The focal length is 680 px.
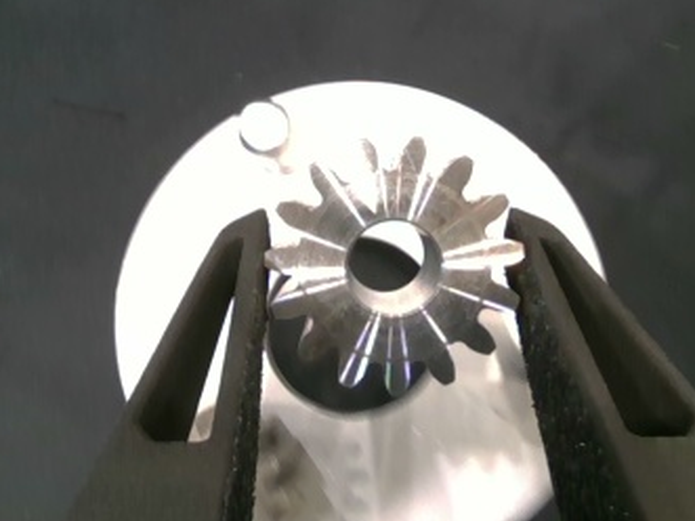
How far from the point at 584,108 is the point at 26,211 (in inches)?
6.80

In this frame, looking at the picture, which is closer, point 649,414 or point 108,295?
point 649,414

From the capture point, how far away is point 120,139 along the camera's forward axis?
0.211 metres

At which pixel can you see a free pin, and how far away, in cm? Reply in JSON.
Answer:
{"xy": [261, 124], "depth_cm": 17.7}

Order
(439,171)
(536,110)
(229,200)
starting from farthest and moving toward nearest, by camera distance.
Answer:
(536,110)
(229,200)
(439,171)

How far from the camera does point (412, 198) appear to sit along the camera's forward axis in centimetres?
11.1

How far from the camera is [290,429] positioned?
0.633 feet

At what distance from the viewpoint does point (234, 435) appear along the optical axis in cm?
7.7

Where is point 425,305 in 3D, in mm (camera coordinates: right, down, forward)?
(12, 7, 110)

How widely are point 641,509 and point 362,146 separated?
67 mm

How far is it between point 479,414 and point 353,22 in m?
0.121

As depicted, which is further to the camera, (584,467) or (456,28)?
(456,28)

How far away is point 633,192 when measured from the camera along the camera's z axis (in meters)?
0.196

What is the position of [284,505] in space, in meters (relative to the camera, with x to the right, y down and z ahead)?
(-0.018, 0.069, 0.190)

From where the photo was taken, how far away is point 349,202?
0.362 feet

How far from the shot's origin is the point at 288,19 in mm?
209

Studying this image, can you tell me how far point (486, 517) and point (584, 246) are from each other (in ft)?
0.262

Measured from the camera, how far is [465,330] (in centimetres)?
11.1
